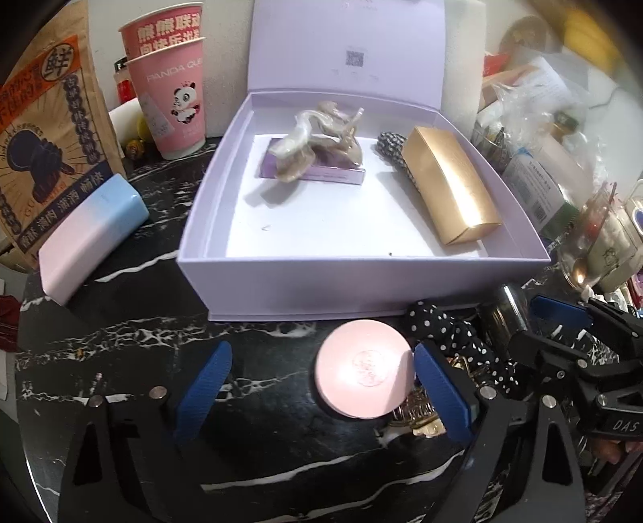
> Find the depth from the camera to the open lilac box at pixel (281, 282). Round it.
roughly 11 centimetres
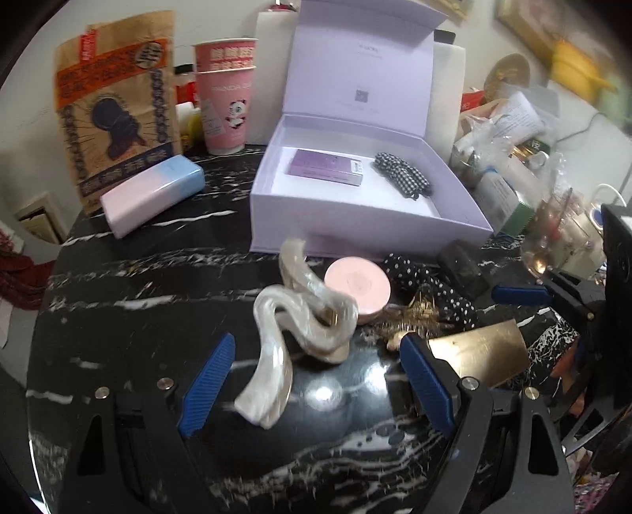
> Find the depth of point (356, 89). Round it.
roughly 29 centimetres
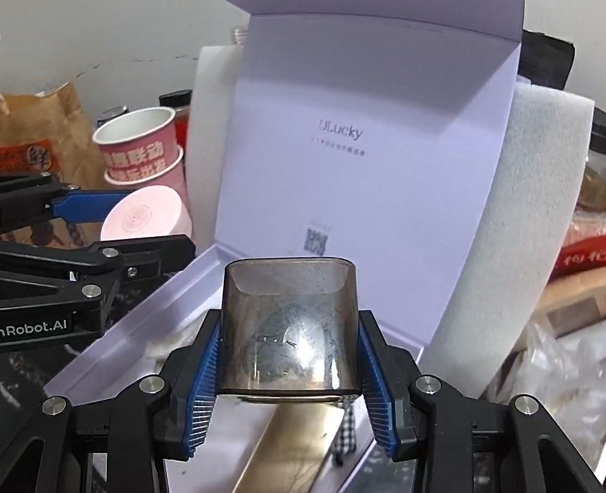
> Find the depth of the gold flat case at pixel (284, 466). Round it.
roughly 19 centimetres
